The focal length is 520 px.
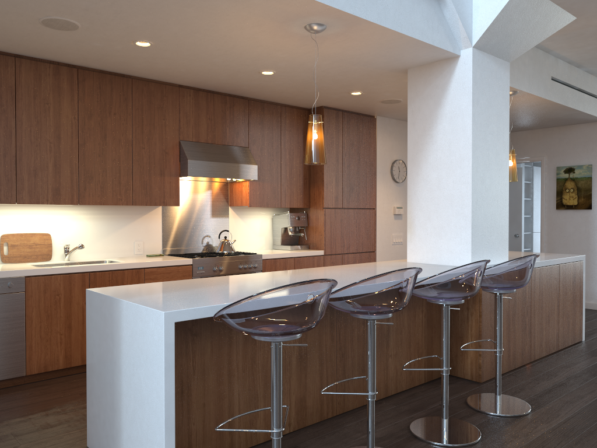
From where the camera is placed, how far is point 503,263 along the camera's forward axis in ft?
10.4

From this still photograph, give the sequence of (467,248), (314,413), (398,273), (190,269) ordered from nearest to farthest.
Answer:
(398,273) < (314,413) < (467,248) < (190,269)

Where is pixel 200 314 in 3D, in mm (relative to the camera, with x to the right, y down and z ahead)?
(-425, 392, 2249)

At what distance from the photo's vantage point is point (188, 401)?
8.31 feet

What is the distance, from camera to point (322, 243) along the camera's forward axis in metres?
5.88

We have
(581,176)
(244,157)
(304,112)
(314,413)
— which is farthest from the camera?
(581,176)

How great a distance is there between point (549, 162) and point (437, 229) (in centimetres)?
408

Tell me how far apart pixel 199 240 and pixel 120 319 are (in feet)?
9.95

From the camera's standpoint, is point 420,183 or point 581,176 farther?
point 581,176

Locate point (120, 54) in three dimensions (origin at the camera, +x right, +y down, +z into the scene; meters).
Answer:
(-1.37, -1.31, 3.99)

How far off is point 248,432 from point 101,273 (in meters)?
2.07

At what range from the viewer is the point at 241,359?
2741mm

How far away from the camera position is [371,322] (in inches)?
101

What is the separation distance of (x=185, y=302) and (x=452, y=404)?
2.06 meters

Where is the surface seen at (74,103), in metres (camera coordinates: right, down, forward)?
(-1.84, -0.99, 4.25)

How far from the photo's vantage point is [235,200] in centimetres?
563

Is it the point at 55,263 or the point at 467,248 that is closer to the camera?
the point at 467,248

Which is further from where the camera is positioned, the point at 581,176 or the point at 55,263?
the point at 581,176

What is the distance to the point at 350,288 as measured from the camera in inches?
93.4

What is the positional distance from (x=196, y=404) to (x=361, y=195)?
4125 mm

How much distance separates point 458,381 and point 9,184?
147 inches

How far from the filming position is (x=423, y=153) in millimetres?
4283

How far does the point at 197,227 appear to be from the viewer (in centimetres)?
546
